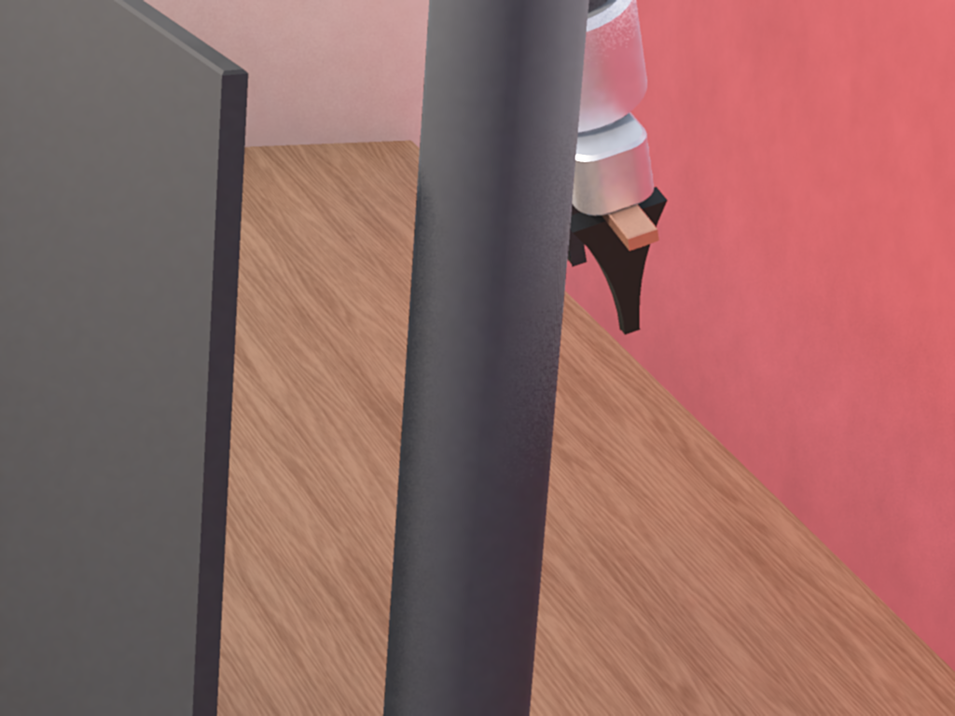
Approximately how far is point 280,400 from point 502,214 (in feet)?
3.147

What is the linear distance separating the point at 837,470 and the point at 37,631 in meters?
0.951

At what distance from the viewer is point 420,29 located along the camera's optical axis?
7.631 feet

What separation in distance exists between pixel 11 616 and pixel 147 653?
0.118 meters

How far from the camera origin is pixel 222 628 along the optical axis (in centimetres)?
162.7

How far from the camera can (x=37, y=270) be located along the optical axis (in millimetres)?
1083

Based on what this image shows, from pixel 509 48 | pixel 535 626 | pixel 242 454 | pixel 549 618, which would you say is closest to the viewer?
pixel 509 48

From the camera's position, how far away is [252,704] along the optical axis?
155.7 centimetres

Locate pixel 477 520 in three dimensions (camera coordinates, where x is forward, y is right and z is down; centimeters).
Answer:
(98.4, 0.0, 4.6)

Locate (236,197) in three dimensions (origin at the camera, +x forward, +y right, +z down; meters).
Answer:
(0.956, -0.067, -0.045)

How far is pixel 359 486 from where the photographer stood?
179.6cm

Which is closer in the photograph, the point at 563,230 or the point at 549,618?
the point at 563,230

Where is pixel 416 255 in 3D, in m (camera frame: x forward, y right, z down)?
(0.971, -0.017, -0.029)

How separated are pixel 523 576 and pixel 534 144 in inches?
5.29

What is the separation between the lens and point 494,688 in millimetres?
1008

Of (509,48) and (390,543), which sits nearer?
(509,48)

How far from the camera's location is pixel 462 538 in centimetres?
98.7

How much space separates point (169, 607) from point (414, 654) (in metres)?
0.075

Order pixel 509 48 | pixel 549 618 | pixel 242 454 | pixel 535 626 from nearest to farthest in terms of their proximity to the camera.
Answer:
1. pixel 509 48
2. pixel 535 626
3. pixel 549 618
4. pixel 242 454

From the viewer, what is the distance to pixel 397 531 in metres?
1.005

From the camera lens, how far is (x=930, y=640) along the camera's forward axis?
6.246 ft

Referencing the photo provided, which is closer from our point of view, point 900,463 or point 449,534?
point 449,534

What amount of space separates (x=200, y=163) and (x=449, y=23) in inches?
3.23
